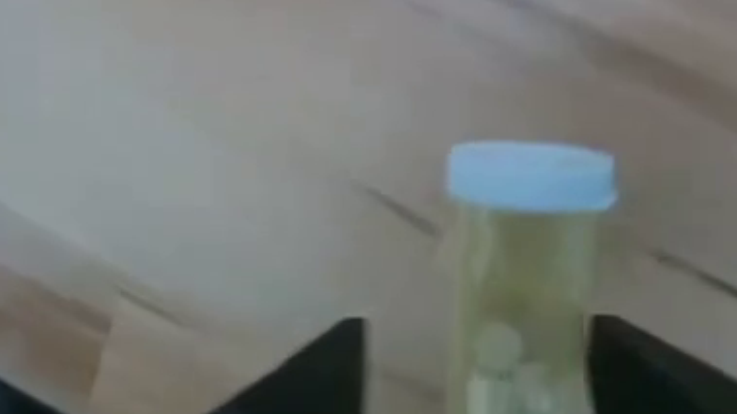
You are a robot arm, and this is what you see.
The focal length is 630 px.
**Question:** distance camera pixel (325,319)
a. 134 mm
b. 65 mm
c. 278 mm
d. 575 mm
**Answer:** a.

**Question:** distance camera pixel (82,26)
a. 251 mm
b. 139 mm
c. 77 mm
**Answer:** b.

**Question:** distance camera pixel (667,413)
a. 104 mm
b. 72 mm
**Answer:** b.

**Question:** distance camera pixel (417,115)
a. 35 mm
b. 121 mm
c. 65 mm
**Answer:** b.

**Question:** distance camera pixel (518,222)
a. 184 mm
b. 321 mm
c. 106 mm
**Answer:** c.

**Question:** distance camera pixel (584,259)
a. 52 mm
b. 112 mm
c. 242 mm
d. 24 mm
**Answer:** b.

